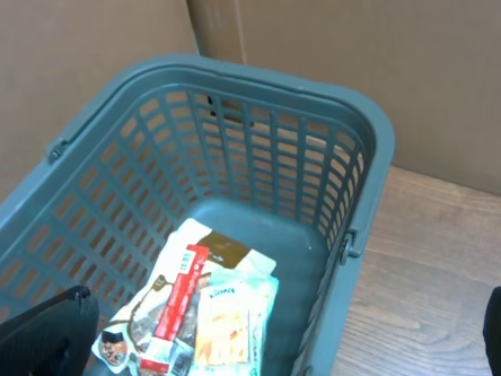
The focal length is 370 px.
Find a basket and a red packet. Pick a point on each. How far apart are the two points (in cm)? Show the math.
Basket: at (245, 148), depth ~ 47.5 cm
Red packet: at (157, 355), depth ~ 43.1 cm
Gap in the image plane ~ 26.7 cm
Depth gap = 47.5 - 43.1 = 4.4 cm
Straight-line distance = sqrt(gap in the image plane**2 + depth gap**2) = sqrt(26.7**2 + 4.4**2) = 27.1 cm
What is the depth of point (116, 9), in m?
0.49
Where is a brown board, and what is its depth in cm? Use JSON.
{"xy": [495, 58], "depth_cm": 45.4}
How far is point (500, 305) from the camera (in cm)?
8.9
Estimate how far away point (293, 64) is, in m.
0.61
